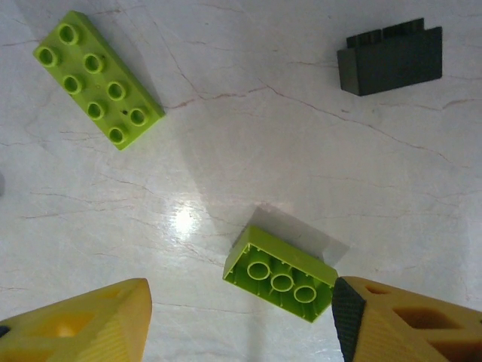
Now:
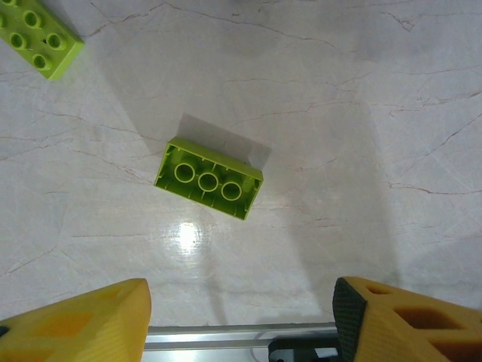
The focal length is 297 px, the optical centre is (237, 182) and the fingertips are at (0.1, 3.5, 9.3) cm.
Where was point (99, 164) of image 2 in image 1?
[158, 235]
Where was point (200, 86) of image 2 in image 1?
[287, 176]
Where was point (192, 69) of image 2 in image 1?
[282, 159]
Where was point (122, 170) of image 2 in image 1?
[181, 245]
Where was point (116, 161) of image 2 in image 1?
[177, 235]
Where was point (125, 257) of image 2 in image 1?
[167, 323]
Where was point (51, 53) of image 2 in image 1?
[130, 126]
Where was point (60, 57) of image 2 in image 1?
[138, 132]
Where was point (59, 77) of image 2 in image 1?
[130, 146]
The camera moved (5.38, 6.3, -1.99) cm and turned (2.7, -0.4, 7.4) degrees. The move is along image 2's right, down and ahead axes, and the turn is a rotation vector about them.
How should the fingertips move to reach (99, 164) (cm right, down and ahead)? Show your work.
Match in image 1: (158, 235)
Lens distortion: small
Corrected for the turn = (158, 235) rotated by (-2.7, 0.4, -7.4) degrees = (168, 259)
Disparity in y = 259 - 164 = 95 px
Pixels from centre = 259 - 182 = 77 px
Depth = (focal length · move down - pixels from centre · move ahead) / disparity = (297 · 6.3 - 77 · (-1.99)) / 95 = (1871.1 - (-153.23)) / 95 = 2024.33 / 95 = 21.3 cm
Right of the camera = (x - centre x) · depth / focal length = (99 - 237) · 21.3 / 297 = -9.9 cm
Down from the camera = (y - centre y) · depth / focal length = (164 - 182) · 21.3 / 297 = -1.3 cm
From the fingertips = (right, down, depth) - fingertips = (-9.9, -1.3, 21.3) - (0.1, 3.5, 9.3) = (-10.0, -4.8, 12.0) cm
Would the fingertips close on that exact spot? no
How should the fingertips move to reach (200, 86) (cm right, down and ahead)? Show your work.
Match in image 1: (287, 176)
Lens distortion: small
Corrected for the turn = (287, 176) rotated by (-2.7, 0.4, -7.4) degrees = (289, 183)
Disparity in y = 183 - 86 = 97 px
Pixels from centre = 183 - 182 = 1 px
Depth = (focal length · move down - pixels from centre · move ahead) / disparity = (297 · 6.3 - 1 · (-1.99)) / 97 = (1871.1 - (-1.99)) / 97 = 1873.09 / 97 = 19.3 cm
Right of the camera = (x - centre x) · depth / focal length = (200 - 237) · 19.3 / 297 = -2.4 cm
Down from the camera = (y - centre y) · depth / focal length = (86 - 182) · 19.3 / 297 = -6.2 cm
From the fingertips = (right, down, depth) - fingertips = (-2.4, -6.2, 19.3) - (0.1, 3.5, 9.3) = (-2.5, -9.7, 10.0) cm
Would the fingertips close on that exact spot? no
